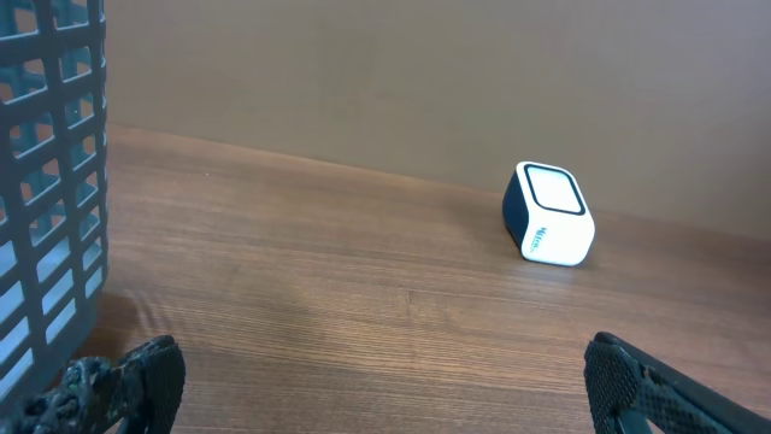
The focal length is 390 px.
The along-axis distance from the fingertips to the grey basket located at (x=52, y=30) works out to 0.110 m.
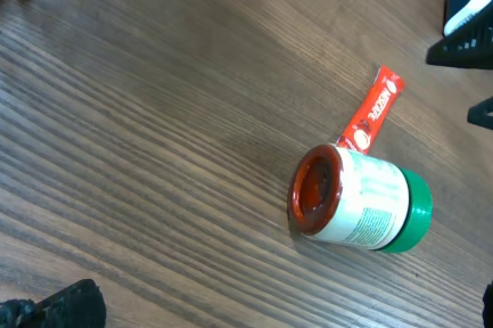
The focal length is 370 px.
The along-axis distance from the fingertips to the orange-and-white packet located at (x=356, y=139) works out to 0.230 m.
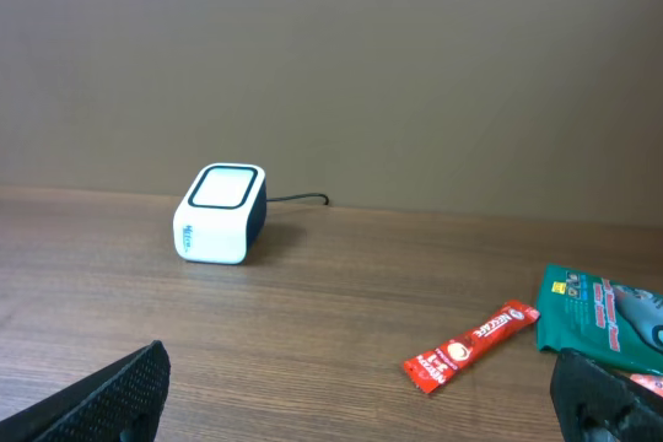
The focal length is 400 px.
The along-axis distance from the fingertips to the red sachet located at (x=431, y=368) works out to 0.178 m.
